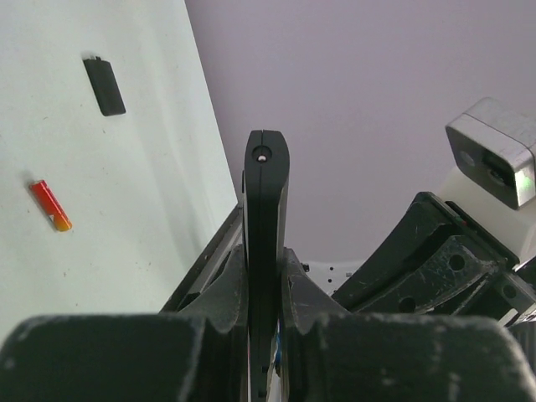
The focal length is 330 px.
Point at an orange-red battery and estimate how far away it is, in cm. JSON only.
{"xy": [39, 188], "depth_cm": 24.4}
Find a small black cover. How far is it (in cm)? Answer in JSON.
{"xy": [99, 70], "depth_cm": 33.8}
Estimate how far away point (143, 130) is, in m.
0.411
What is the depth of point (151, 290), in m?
0.373
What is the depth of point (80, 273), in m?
0.277
